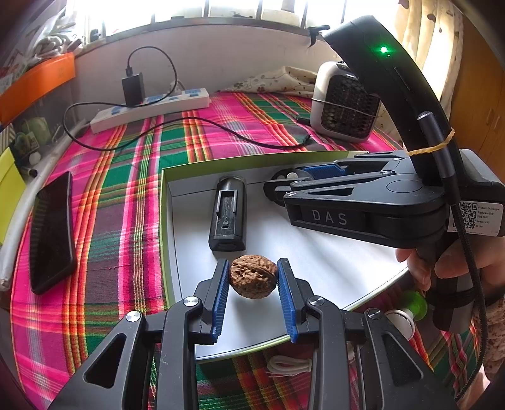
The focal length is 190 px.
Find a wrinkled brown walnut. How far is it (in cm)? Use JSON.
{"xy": [253, 276], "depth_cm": 10.7}
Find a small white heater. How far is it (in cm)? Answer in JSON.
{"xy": [345, 101], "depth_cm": 24.1}
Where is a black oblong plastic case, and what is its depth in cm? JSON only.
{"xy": [227, 214], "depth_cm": 14.4}
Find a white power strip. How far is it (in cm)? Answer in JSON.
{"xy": [151, 108], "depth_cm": 29.4}
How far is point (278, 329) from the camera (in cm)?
11.3
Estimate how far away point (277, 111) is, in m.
0.351
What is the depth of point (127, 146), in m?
0.233
